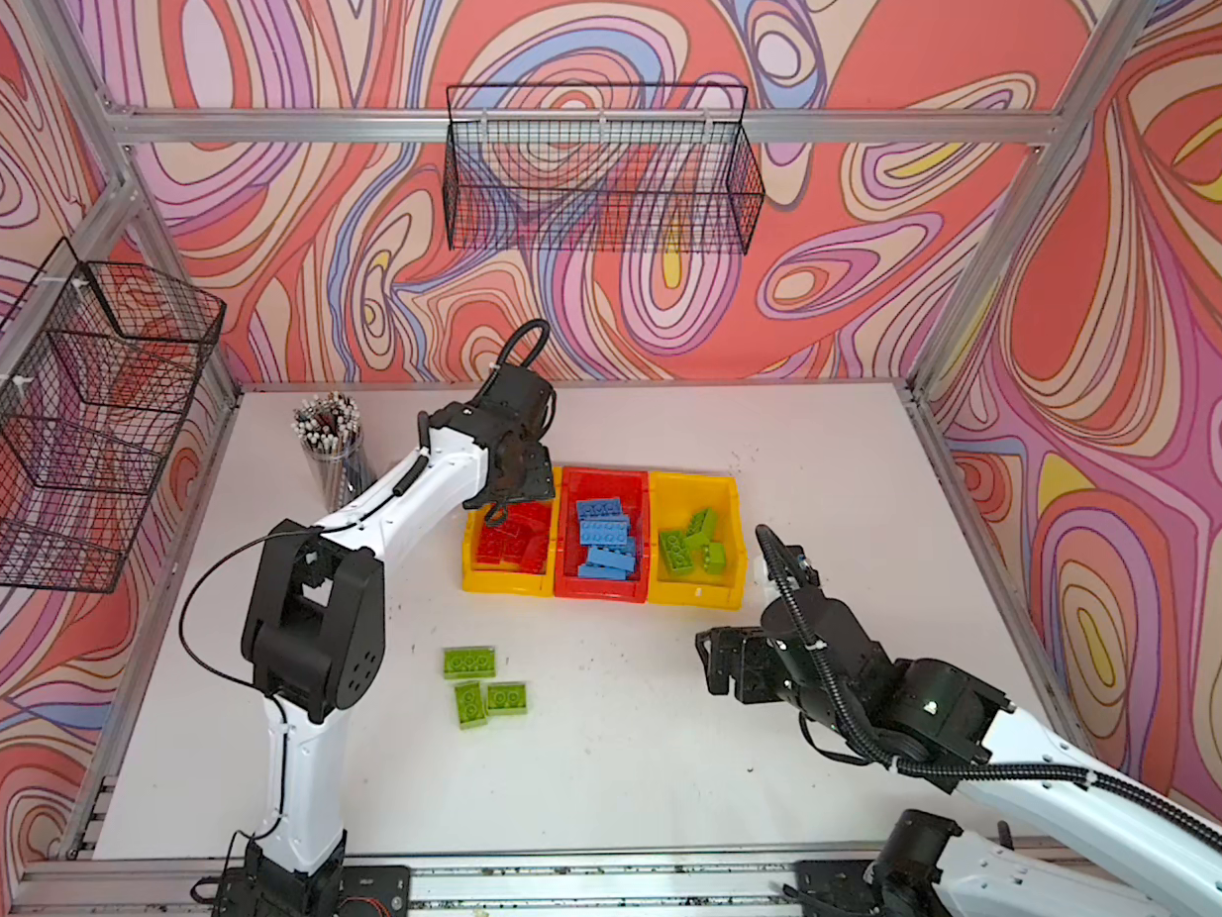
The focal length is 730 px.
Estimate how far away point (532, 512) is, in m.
0.994
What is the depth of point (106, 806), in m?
0.817
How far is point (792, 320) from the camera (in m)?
1.191
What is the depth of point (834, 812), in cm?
82.0
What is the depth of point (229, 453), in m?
1.162
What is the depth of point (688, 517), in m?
1.058
